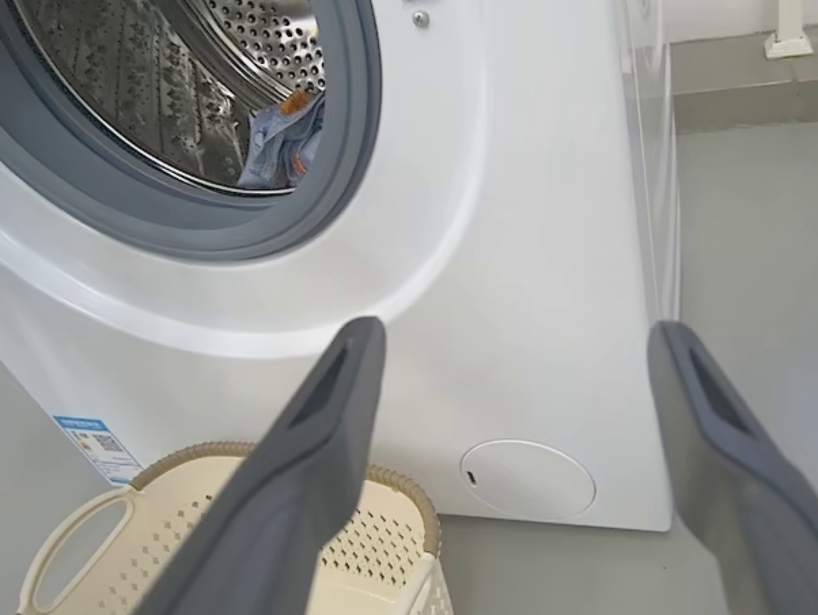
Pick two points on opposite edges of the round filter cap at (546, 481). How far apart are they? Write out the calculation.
Actual span: about 9.7 cm
Opposite edges: (464, 475), (594, 485)
Apparent span = sqrt((594 - 464)^2 + (485 - 475)^2) = 130 px
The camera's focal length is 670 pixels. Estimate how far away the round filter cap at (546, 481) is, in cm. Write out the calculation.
Distance from the camera = focal length * actual span / apparent span = 670 * 9.7 / 130 = 50.0 cm
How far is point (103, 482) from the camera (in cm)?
70.1
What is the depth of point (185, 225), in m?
0.47
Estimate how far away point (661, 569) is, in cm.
49.4
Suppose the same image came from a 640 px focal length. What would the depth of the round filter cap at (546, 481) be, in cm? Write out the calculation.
Distance from the camera = focal length * actual span / apparent span = 640 * 9.7 / 130 = 47.8 cm
